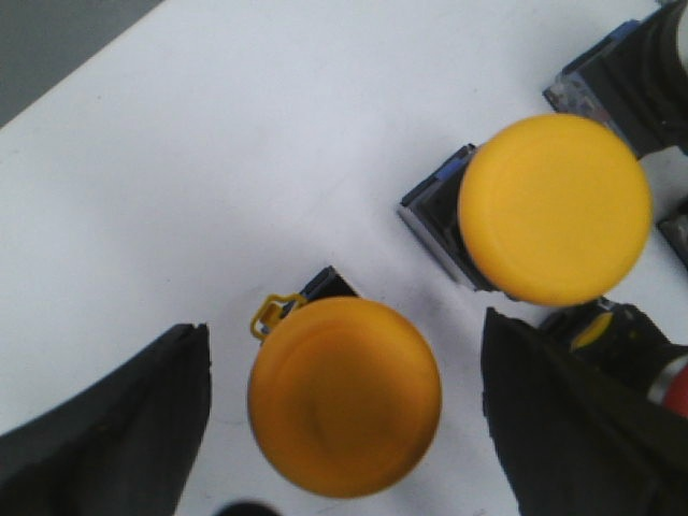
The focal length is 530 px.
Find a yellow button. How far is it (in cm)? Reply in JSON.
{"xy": [344, 396], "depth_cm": 10.1}
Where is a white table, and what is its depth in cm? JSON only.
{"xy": [215, 161], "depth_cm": 17.5}
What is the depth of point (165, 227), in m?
0.174
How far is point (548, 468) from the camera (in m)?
0.090
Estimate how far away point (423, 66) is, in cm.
18.0
